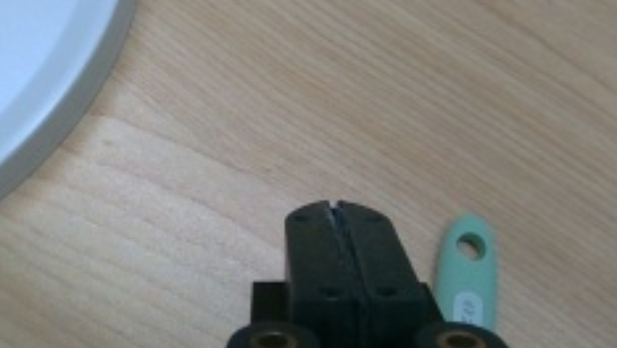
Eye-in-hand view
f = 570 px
Tell me how far it is between the surface at [494, 106] and the green handle at [468, 275].
0.052m
Which is further off, the green handle at [468, 275] or the surface at [357, 278]?
the green handle at [468, 275]
What's the range from the camera to the surface at [233, 193]?
0.153m
How far are the surface at [357, 278] and the surface at [333, 167] from each other?
0.074m
Camera distance of the surface at [428, 127]?
0.163m
The surface at [233, 193] from the surface at [428, 127], distance?
0.057m
